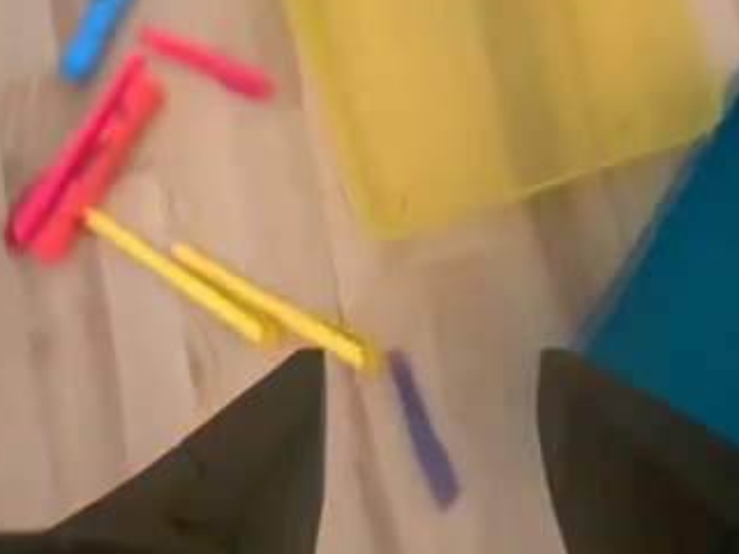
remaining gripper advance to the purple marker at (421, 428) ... 10.2 in
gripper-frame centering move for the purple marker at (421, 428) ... right 0.8 in and down 7.1 in
